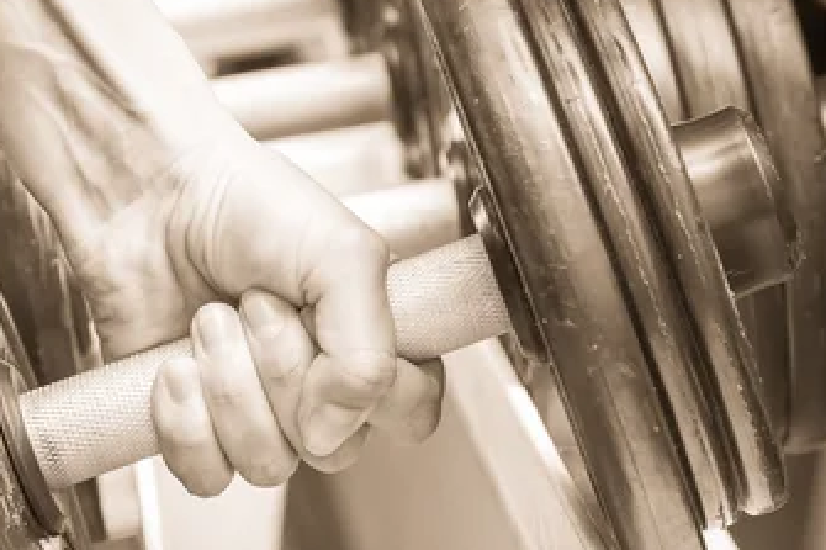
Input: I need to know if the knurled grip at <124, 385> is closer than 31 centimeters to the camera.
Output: no
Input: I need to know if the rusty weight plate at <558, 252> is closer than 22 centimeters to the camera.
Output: no
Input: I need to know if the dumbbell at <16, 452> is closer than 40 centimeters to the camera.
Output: no
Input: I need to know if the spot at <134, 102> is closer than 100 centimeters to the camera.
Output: yes
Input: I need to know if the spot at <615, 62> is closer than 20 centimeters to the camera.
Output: no
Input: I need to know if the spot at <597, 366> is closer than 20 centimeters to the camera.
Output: no
